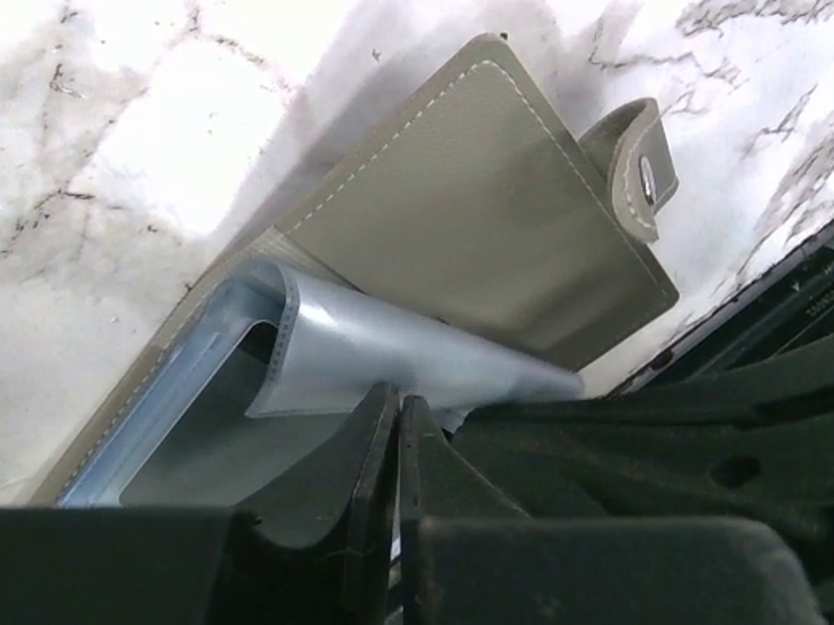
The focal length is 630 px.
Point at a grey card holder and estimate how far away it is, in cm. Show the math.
Position in the image: (473, 217)
Opposite edges: (447, 321), (535, 85)
Size in the image = √((535 - 447)² + (321 - 85)²) = 252 px
True size ≈ 6.0 cm
Distance = focal length × true size / size in the image = 630 × 6.0 / 252 = 15.0 cm
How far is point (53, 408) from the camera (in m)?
0.14
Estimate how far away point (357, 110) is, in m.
0.14
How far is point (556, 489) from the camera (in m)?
0.15
